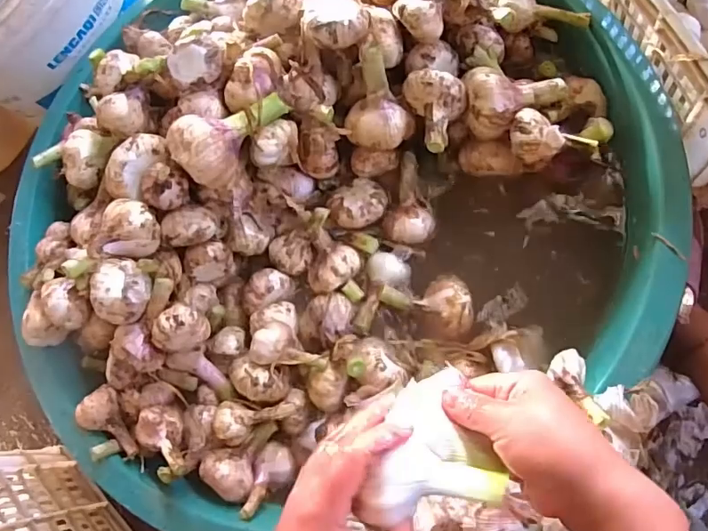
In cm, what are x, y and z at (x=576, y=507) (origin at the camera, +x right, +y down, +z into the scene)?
(12.6, 12.9, 26.3)

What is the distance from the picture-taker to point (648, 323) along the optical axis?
16.60 inches

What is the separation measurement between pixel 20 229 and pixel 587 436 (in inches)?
25.56

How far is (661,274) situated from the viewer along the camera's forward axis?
0.43 m

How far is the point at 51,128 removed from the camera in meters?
0.63

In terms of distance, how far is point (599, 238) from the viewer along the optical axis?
504mm

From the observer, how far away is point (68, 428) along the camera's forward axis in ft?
1.69

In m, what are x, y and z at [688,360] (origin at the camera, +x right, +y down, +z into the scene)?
(0.341, 0.081, 0.475)

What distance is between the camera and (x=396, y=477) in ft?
0.93

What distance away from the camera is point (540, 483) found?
0.28m

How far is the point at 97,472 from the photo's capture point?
0.49 metres

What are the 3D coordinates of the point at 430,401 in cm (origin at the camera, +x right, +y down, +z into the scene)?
(4.7, 8.3, 32.6)

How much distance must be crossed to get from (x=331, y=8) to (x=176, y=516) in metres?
0.49

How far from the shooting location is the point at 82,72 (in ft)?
2.10
